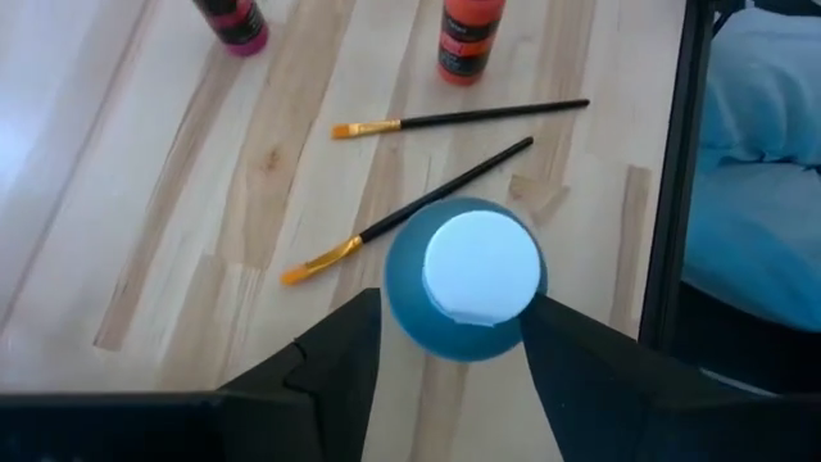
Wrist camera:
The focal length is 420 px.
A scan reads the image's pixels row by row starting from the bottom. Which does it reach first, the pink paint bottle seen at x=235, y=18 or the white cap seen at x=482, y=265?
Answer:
The white cap.
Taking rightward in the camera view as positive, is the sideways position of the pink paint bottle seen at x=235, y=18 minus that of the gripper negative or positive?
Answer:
Negative.
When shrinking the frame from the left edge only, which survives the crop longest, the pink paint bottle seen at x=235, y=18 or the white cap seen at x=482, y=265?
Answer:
The white cap.
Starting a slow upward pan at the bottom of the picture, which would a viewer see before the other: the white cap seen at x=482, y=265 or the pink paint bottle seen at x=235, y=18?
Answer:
The white cap.
